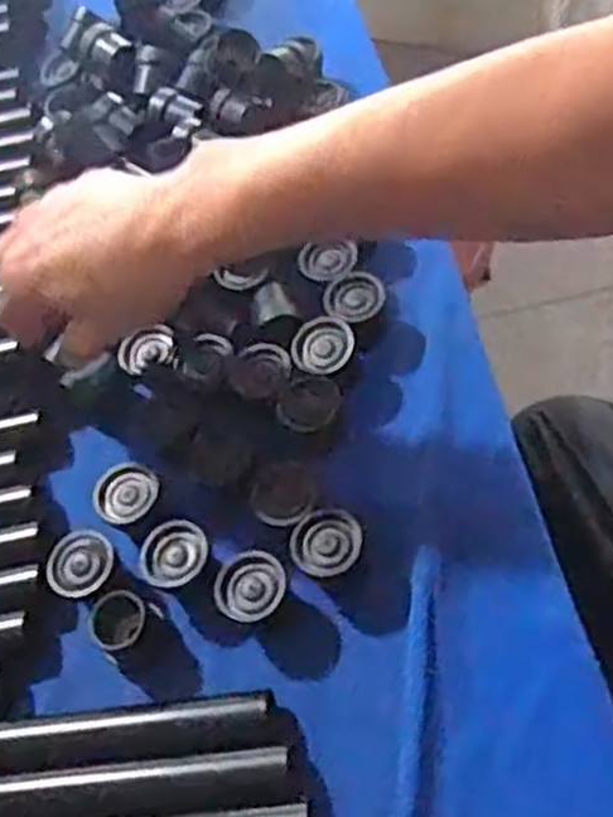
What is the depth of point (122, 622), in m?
0.46
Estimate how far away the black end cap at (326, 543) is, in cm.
47.0
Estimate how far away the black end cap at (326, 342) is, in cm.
53.1
